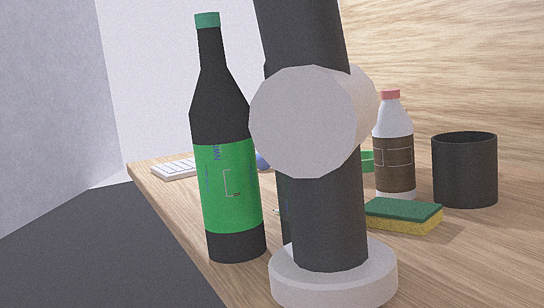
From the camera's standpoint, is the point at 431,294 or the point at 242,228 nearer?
the point at 431,294

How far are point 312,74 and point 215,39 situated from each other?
0.20 m

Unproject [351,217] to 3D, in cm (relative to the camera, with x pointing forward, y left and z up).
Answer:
(47.7, -7.7, -6.1)

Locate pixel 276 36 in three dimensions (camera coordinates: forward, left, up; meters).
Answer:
(0.447, -0.004, 0.105)

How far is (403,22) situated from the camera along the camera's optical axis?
1.26 meters

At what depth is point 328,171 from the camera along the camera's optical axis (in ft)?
1.44

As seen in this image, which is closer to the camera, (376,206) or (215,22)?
(215,22)

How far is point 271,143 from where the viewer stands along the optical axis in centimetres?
45.4

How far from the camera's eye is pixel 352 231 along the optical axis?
48.0 cm

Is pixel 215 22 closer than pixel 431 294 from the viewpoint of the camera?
No

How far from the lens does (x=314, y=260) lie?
1.590ft

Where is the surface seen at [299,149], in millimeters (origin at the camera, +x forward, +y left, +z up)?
(445, -24, 4)

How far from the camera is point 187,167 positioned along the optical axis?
1.10 metres

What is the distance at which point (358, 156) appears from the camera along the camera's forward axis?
1.569 ft

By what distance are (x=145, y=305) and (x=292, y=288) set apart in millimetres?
2181

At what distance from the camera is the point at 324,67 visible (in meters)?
0.44

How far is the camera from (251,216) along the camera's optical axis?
610mm

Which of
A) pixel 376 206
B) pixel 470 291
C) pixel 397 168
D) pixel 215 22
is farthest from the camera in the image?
pixel 397 168

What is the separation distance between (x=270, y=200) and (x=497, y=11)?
596 millimetres

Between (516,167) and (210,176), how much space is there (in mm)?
583

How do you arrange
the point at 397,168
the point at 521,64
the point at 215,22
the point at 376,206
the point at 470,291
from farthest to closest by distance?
the point at 521,64, the point at 397,168, the point at 376,206, the point at 215,22, the point at 470,291

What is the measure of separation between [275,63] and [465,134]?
43.1cm

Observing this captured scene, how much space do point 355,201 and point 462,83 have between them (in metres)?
0.75
